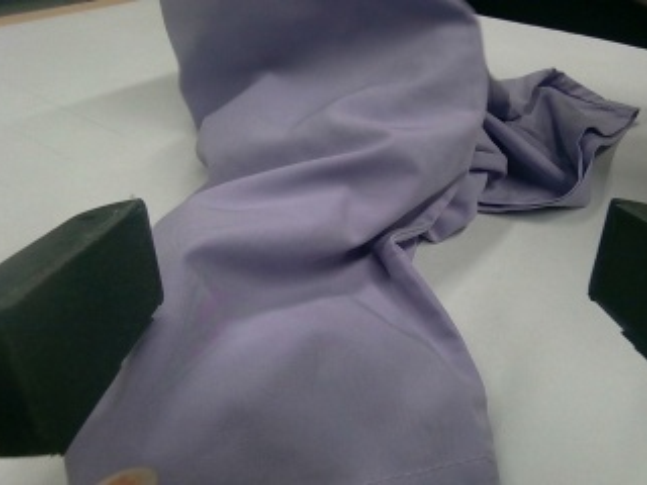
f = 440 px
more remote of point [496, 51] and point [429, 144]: point [496, 51]
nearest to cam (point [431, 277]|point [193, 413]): point [193, 413]
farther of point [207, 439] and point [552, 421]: point [552, 421]
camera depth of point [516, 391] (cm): 13.5
